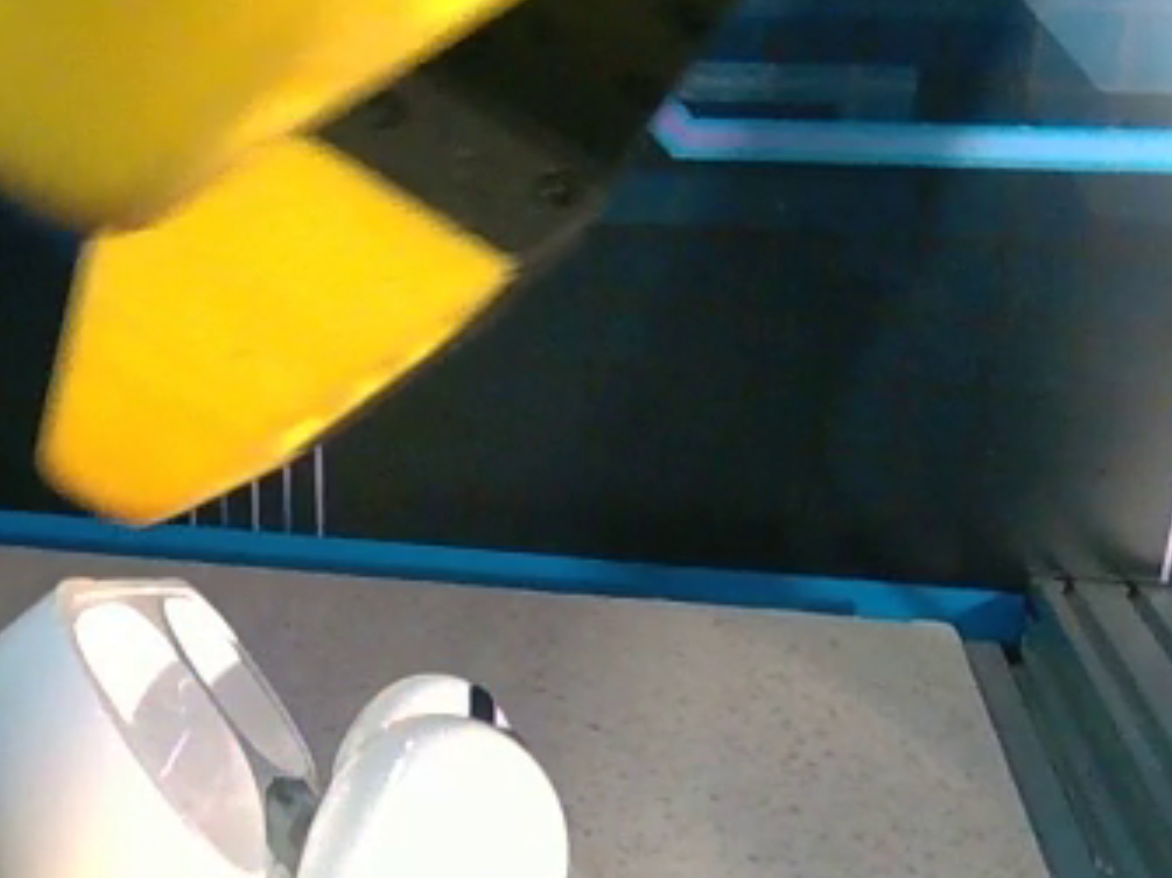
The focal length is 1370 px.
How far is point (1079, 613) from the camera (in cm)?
63.7
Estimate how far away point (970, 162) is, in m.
0.613
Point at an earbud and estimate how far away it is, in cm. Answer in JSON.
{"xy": [432, 872], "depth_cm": 7.2}
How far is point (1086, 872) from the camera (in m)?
0.467
